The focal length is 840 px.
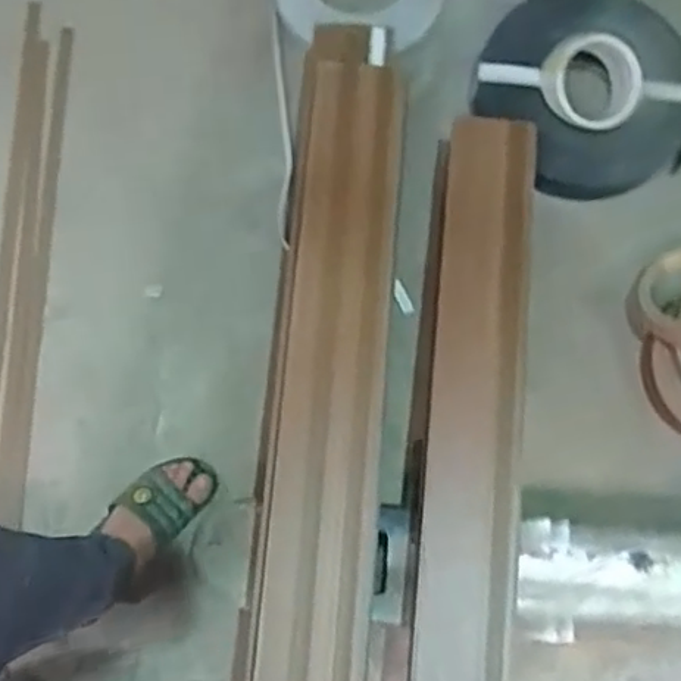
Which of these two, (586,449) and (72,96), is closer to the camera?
(586,449)

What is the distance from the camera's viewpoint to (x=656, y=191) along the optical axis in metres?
1.34

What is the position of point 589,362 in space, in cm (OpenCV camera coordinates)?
(38.4, 3.4, 130.0)

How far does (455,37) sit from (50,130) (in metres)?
0.69

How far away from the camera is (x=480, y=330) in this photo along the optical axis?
1.25 metres

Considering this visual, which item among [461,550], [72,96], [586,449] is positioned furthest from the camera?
[72,96]

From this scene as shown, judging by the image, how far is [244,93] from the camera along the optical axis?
1.45 m

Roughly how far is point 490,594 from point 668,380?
0.44m

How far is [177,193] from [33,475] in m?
0.52

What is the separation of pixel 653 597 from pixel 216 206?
2.968 ft

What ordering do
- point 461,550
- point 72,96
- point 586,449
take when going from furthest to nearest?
point 72,96
point 586,449
point 461,550

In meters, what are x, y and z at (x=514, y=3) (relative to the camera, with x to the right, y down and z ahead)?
(0.288, -0.558, 1.390)

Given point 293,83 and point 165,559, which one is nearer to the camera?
point 165,559

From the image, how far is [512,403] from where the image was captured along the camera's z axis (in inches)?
47.29

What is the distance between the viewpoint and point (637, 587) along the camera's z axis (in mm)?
1144

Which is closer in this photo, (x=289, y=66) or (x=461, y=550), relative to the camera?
(x=461, y=550)

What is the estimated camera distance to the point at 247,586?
3.920 ft

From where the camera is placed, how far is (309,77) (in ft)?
4.25

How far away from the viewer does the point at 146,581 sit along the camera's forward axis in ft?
4.10

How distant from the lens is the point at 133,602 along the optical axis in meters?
1.24

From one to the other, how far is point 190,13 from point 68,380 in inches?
26.48

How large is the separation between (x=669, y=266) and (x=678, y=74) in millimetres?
316

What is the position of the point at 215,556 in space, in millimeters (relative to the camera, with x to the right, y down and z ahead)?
(-172, 298, 1171)
